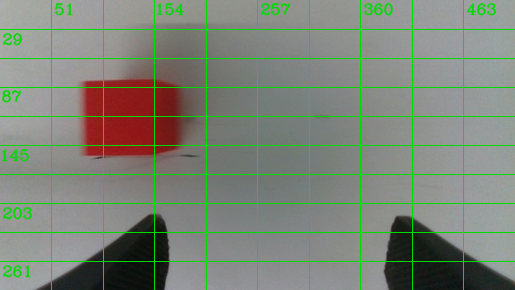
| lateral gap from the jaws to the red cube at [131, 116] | Left by 8.8 centimetres |
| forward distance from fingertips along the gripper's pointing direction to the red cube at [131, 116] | 12.5 centimetres |
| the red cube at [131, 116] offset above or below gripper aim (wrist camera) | Up by 0.6 centimetres |
